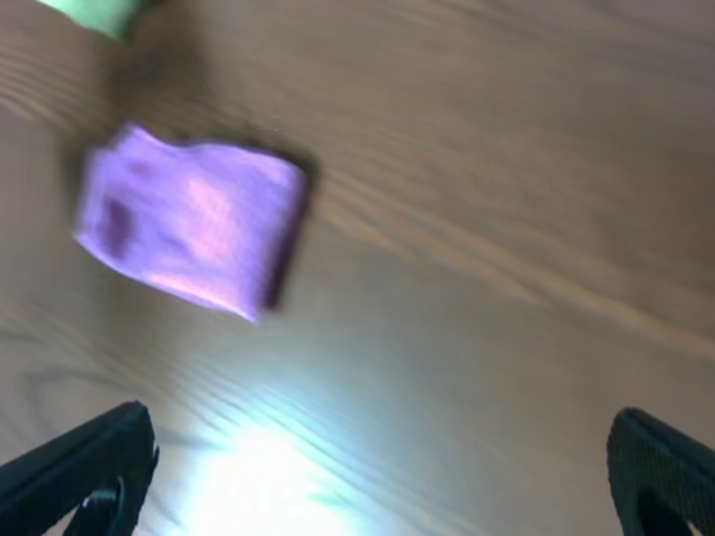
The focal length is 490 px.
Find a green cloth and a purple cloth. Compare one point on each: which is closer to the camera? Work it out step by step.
Green cloth: at (106, 21), depth ≈ 45.5 cm
Purple cloth: at (189, 207), depth ≈ 35.9 cm
Compare the depths: 35.9 < 45.5
Closer: purple cloth
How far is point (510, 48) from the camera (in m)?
0.385
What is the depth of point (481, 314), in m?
0.345
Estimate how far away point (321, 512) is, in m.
0.339
